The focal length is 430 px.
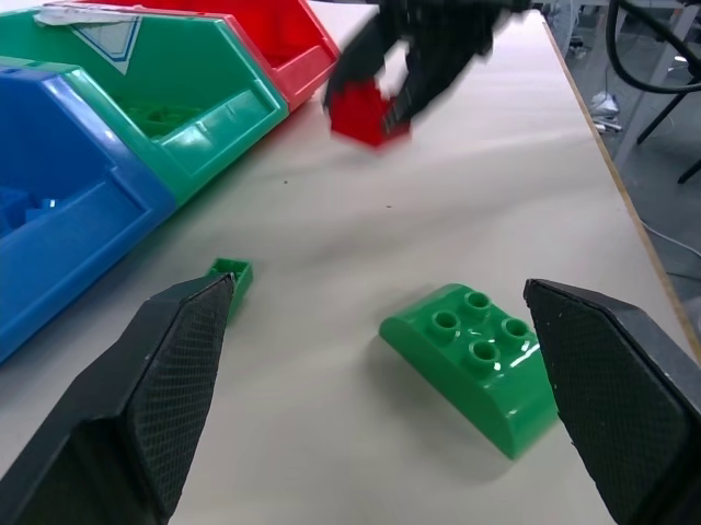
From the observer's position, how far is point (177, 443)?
69 millimetres

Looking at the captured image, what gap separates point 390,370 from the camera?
0.156 metres

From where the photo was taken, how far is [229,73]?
27.0 centimetres

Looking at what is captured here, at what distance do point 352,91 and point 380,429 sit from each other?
0.537ft

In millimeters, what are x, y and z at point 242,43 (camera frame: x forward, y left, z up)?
(266, 66, 137)

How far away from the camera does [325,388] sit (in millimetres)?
149

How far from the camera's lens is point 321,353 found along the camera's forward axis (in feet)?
0.528

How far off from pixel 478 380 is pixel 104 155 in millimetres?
162

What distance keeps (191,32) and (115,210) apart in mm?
153

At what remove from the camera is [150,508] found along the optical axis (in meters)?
0.064

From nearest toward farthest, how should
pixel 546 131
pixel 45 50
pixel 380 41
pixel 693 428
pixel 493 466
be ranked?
pixel 693 428
pixel 493 466
pixel 380 41
pixel 45 50
pixel 546 131

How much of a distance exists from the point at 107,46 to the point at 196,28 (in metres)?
0.070

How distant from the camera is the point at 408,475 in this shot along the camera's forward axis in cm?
12.6

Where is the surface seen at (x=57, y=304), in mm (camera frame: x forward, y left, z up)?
(142, 97, -14)

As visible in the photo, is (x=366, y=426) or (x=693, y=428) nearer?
(x=693, y=428)

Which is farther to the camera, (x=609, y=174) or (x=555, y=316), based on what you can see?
(x=609, y=174)

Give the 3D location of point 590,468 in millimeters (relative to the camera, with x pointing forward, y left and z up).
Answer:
(76, -43, -37)

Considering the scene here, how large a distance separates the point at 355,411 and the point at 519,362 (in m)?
0.055

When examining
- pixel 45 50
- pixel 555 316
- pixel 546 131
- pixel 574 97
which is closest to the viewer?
pixel 555 316

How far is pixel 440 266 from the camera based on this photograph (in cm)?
20.1

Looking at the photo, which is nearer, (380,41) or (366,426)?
(366,426)

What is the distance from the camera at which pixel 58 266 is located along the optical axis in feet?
0.471
